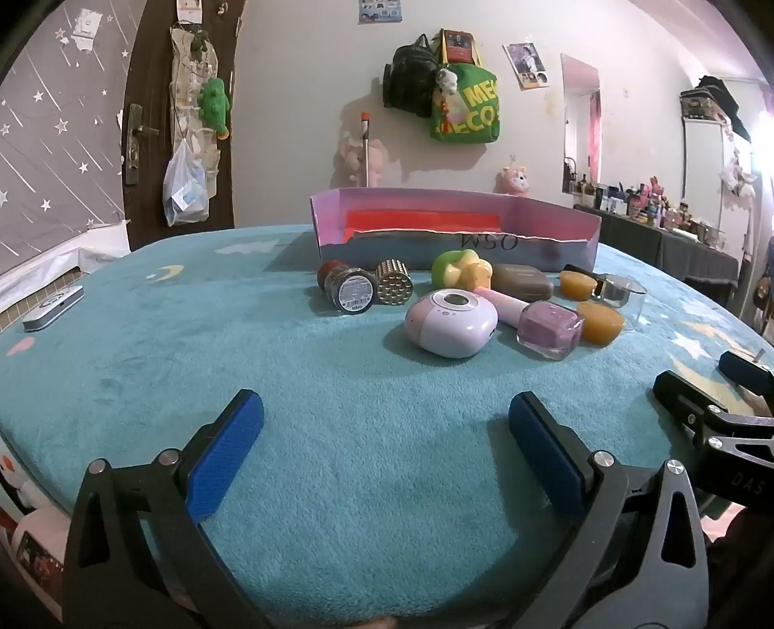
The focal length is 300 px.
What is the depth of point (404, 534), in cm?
6.7
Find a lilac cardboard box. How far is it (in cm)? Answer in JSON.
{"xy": [549, 243], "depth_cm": 26.2}
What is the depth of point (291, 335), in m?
0.17
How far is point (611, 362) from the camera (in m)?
0.14
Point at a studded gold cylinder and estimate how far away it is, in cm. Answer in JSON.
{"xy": [393, 282], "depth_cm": 20.3}
